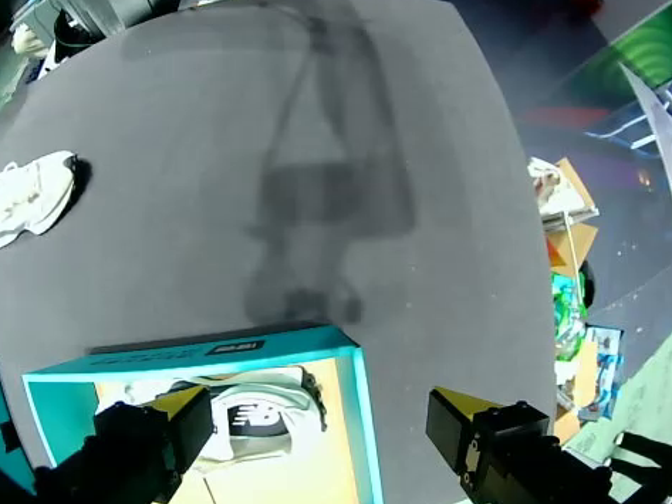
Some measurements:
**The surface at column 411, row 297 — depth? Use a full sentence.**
The distance from the camera to the surface at column 411, row 297 is 0.374 metres.

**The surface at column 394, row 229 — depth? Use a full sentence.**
The distance from the camera to the surface at column 394, row 229 is 0.383 metres.

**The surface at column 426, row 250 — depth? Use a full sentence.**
The distance from the camera to the surface at column 426, row 250 is 0.385 metres.

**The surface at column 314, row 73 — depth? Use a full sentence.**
The distance from the camera to the surface at column 314, row 73 is 0.400 metres.

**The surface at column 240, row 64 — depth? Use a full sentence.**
The distance from the camera to the surface at column 240, row 64 is 0.389 metres.

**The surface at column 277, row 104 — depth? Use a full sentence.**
The distance from the camera to the surface at column 277, row 104 is 0.386 metres.

